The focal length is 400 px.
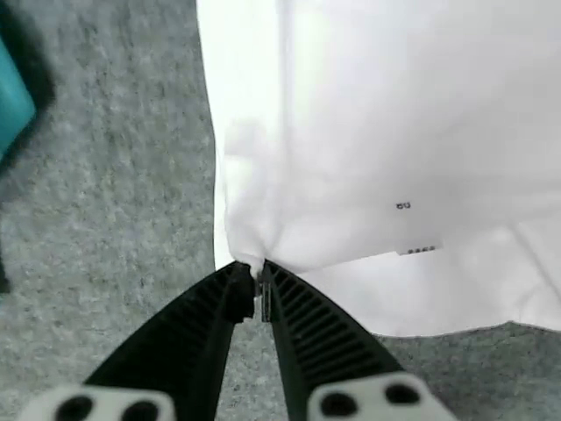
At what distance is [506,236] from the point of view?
0.537 ft

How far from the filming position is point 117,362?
0.08m

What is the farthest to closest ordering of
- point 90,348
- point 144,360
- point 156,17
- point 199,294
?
point 90,348 → point 156,17 → point 199,294 → point 144,360

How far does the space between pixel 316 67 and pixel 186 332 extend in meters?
0.10

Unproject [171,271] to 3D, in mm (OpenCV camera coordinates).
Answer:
(-45, 30, 181)

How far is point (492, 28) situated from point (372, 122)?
48 mm

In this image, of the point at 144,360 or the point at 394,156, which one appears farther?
the point at 394,156

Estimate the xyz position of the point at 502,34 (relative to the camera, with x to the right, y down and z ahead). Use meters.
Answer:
(0.078, -0.058, 0.134)

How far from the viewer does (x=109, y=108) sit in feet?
0.49

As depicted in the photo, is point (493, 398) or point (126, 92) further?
point (493, 398)

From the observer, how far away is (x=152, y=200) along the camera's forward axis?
0.17m

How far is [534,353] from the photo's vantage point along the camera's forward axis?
20.3 centimetres

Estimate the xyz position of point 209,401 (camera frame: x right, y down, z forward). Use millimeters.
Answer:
(-14, 44, 90)

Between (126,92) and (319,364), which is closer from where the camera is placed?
(319,364)

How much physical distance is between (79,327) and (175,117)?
0.12 metres

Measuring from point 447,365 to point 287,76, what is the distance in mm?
167

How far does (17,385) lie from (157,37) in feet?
0.65

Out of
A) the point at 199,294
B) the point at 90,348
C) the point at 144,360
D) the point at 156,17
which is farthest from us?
the point at 90,348

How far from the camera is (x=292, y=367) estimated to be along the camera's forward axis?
87 mm

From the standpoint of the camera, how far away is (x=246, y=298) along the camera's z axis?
0.12m

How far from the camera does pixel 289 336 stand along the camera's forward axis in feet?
0.32

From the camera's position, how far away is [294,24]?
13.1 cm

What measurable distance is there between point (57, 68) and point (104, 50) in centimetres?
1.9
